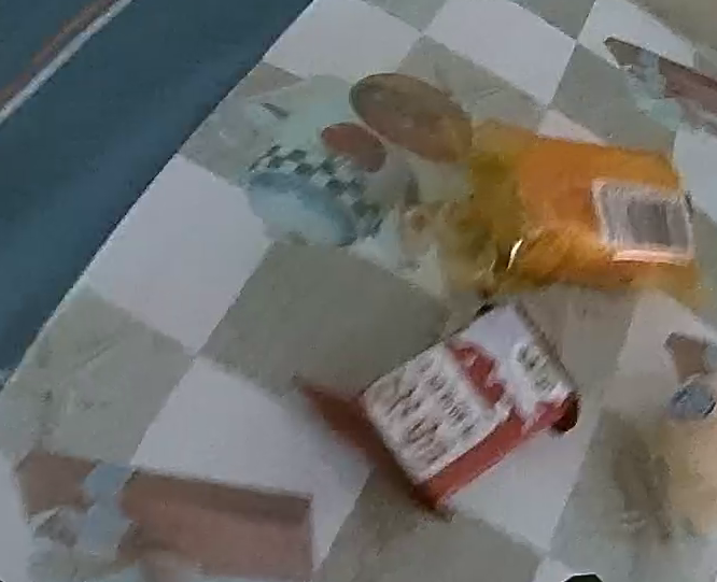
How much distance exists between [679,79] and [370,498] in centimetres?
29.5

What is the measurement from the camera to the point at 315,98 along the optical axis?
0.869 feet

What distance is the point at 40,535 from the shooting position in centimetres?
17.3

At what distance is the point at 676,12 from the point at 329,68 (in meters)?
0.246

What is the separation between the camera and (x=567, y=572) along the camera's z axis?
0.204m

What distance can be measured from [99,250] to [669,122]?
28.2 cm

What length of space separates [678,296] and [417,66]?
151mm

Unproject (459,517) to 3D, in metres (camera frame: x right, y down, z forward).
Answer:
(0.034, 0.073, 0.204)

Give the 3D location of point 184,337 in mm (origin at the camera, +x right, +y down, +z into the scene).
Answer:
(-56, 15, 210)

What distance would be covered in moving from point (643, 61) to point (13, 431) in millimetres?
353

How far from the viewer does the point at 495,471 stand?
0.214 metres

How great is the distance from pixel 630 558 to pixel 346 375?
123 mm

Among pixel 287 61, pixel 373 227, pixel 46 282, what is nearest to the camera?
pixel 46 282

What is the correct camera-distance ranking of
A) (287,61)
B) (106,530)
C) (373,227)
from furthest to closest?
(287,61)
(373,227)
(106,530)

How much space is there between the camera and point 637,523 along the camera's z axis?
21.8 cm

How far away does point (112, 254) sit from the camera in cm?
21.7

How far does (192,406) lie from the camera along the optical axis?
0.201 metres

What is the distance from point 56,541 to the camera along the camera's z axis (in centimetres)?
17.3

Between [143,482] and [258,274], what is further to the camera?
[258,274]

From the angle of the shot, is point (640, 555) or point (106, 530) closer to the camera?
point (106, 530)

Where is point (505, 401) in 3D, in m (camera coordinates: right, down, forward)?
(0.045, 0.033, 0.197)

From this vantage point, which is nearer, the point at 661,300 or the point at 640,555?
the point at 640,555

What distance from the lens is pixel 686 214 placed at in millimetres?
232
